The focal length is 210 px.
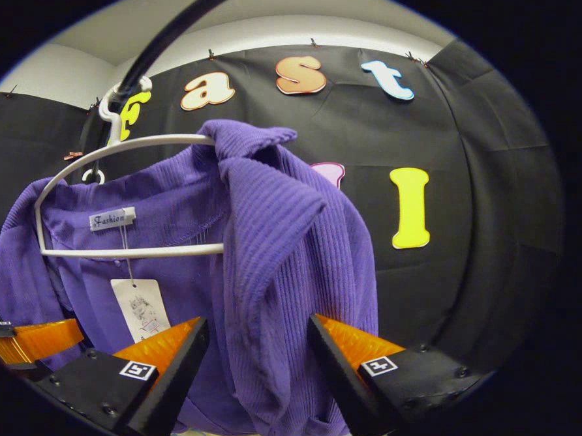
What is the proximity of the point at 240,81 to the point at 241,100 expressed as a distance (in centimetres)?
12.4

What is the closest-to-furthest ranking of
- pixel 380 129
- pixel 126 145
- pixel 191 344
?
pixel 191 344
pixel 126 145
pixel 380 129

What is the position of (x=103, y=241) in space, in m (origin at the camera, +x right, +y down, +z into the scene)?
(-0.151, 0.021, 0.118)

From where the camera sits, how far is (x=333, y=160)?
604 millimetres

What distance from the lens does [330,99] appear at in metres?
0.62

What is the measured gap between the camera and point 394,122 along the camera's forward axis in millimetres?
611

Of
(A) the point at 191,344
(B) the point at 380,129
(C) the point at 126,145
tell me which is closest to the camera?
(A) the point at 191,344

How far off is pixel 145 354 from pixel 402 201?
0.69 meters

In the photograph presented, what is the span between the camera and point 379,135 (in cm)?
60.8

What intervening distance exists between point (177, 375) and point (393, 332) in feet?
2.59

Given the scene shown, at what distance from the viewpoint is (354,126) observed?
2.003 feet

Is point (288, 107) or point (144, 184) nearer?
point (144, 184)

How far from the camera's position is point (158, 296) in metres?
0.13

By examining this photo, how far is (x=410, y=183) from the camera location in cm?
59.1

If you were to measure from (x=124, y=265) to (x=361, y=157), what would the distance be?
2.130ft

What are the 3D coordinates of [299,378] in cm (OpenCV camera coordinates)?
(1.4, 12.9, 10.7)

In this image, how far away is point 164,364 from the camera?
5.9cm

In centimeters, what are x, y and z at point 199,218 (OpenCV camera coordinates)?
(-6.3, 0.0, 13.4)

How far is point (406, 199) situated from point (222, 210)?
619 mm

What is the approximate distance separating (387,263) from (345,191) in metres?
0.28

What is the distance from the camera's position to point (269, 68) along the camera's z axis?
2.040 feet

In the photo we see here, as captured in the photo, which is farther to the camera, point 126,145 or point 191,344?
point 126,145

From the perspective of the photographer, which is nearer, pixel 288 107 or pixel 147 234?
pixel 147 234
